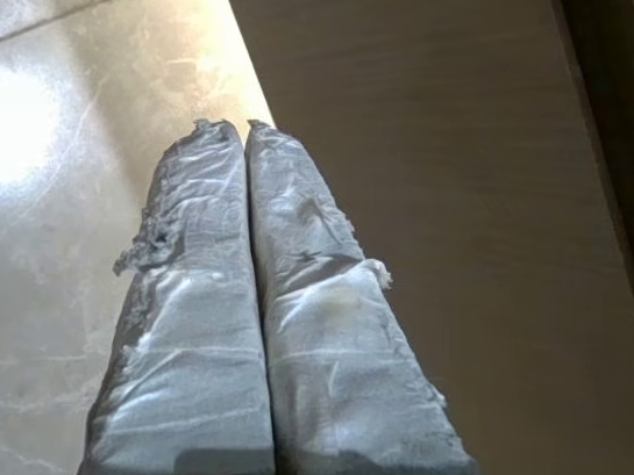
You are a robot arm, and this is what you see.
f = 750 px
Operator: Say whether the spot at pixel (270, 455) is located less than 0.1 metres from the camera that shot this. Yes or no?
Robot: Yes
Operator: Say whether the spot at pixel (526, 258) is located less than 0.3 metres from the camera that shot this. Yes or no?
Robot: No
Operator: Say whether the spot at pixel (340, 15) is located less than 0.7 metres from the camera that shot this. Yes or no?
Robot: Yes
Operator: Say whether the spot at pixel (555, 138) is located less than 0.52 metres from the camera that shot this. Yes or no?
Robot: Yes
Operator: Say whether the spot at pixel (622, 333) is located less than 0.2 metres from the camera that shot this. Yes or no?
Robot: No
